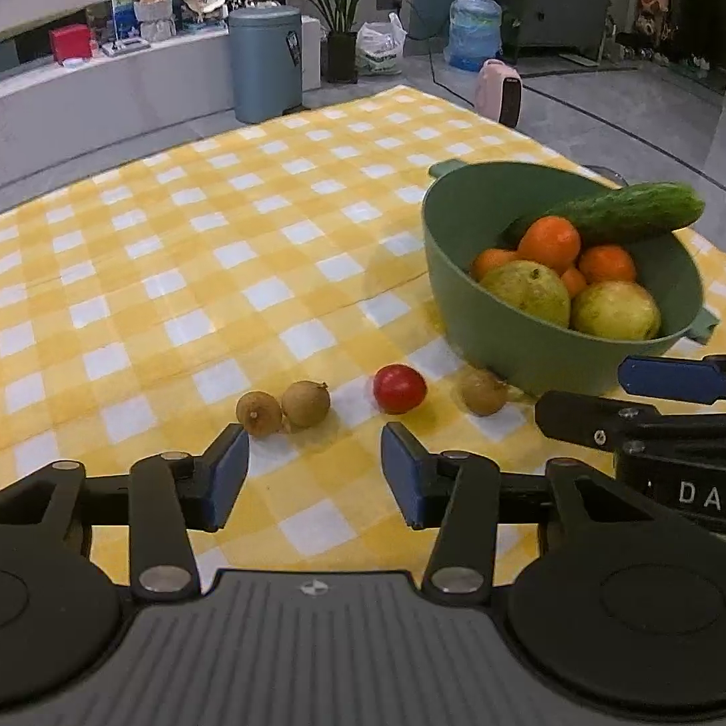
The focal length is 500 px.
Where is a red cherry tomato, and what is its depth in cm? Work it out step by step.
Location: (400, 388)
Edges: (372, 389), (428, 389)
Apparent size = 428 − 372 = 56 px
Physical size ≈ 3.3 cm
Distance from the camera = focal length × physical size ÷ apparent size = 500 × 3.3 ÷ 56 = 29.5 cm
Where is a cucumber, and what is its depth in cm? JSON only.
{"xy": [625, 213], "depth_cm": 29.2}
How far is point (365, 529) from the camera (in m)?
0.234
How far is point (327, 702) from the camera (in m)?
0.040
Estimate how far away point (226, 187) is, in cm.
48.6
